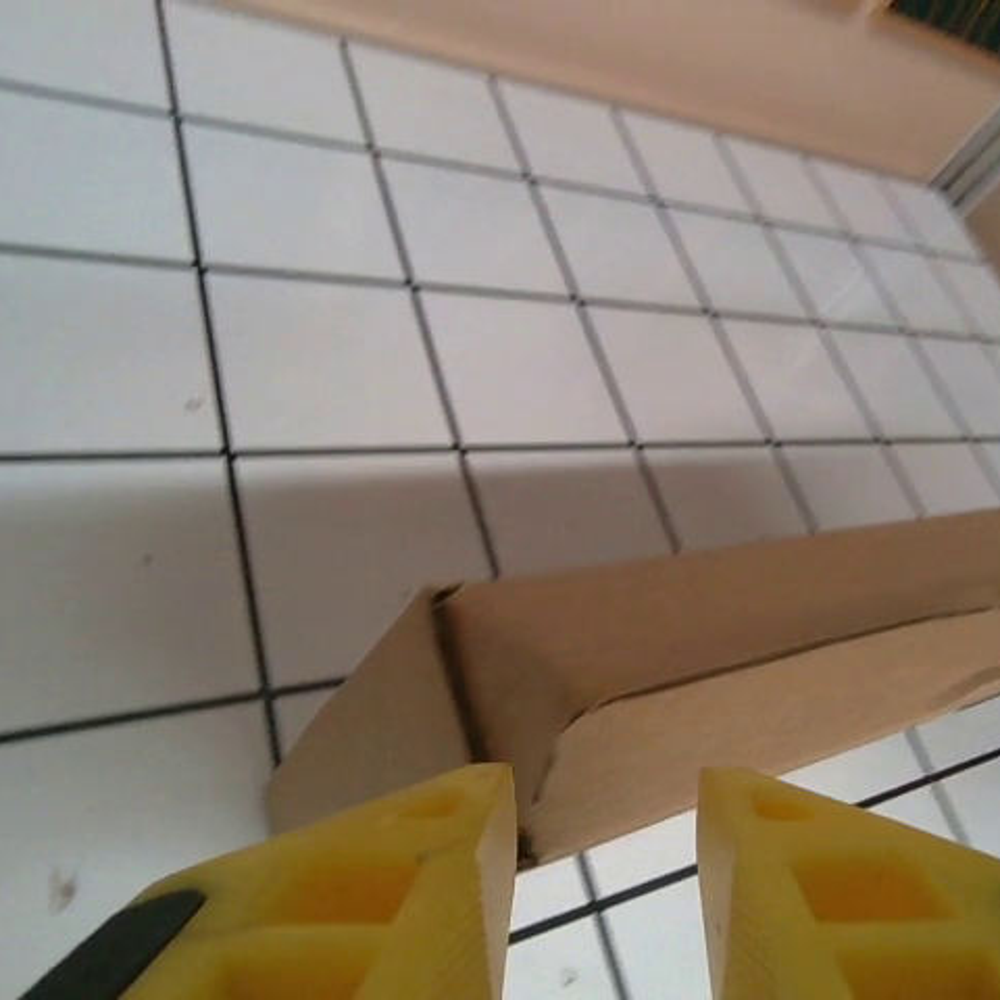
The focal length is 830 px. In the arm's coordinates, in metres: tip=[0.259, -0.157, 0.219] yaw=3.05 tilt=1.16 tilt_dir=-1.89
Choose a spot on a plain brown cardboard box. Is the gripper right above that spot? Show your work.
Plain brown cardboard box: at (984, 588)
Spot straight below the gripper: (277, 990)
Offset right in the picture: about 0.118 m
Offset up in the picture: about 0.074 m
Picture right, in the arm's axes = (cos(yaw), sin(yaw)) = (cos(3.05), sin(3.05)) = (-0.996, 0.091)
Picture up, in the arm's axes = (-sin(yaw), cos(yaw)) = (-0.091, -0.996)
Move = offset right * picture right + offset up * picture up = 0.118 * (-0.996, 0.091) + 0.074 * (-0.091, -0.996) = (-0.124, -0.063) m
Goal = tip + move = (0.259, -0.157) + (-0.124, -0.063) = (0.135, -0.220) m
Length of the move = sqrt((-0.124)^2 + (-0.063)^2) = 0.139 m
Lined up (within 0.02 m)? 0.139 >= 0.02, so no
